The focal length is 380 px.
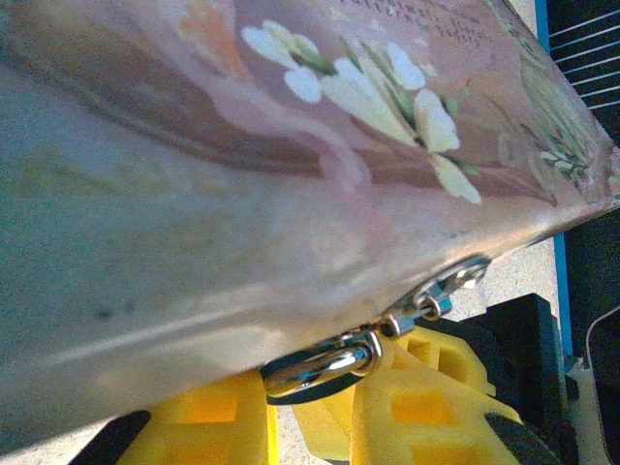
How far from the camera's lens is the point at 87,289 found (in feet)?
0.13

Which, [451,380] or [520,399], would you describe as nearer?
[451,380]

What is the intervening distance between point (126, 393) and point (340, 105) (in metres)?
0.05

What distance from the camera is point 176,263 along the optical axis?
4.4cm

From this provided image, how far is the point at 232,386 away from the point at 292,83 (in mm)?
56

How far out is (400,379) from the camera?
0.07 metres

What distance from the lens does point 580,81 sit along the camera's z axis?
0.51m

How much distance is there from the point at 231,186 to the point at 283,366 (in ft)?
0.13

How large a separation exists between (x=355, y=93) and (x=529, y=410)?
0.403 ft

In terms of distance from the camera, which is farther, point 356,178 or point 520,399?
point 520,399

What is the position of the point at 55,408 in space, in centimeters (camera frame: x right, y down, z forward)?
(-2.8, 1.9, 4.1)

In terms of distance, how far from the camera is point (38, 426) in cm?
4.1

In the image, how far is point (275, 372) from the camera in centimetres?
7.3

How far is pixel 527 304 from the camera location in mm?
147

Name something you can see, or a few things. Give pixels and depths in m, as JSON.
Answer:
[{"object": "thin shackle", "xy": [320, 363], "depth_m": 0.072}]

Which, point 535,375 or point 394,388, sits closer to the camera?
point 394,388

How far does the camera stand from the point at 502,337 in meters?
0.15

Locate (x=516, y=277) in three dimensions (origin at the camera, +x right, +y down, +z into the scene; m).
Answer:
(0.240, 0.053, 0.434)
